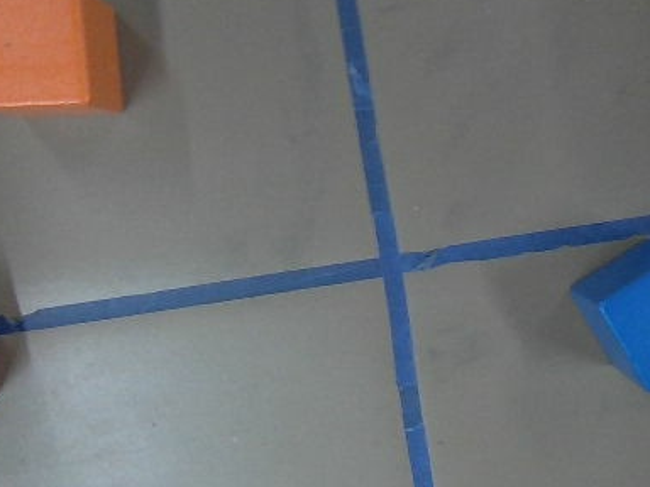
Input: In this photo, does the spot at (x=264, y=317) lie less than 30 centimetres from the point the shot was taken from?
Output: No.
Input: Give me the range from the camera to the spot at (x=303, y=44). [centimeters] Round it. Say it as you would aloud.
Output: Thirty-eight centimetres.
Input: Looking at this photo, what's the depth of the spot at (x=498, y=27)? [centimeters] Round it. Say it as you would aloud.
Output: Thirty-eight centimetres.
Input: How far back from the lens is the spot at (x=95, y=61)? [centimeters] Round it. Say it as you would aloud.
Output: Thirty-five centimetres.
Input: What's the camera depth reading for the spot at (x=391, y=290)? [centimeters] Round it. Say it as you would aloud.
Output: Thirty-nine centimetres.
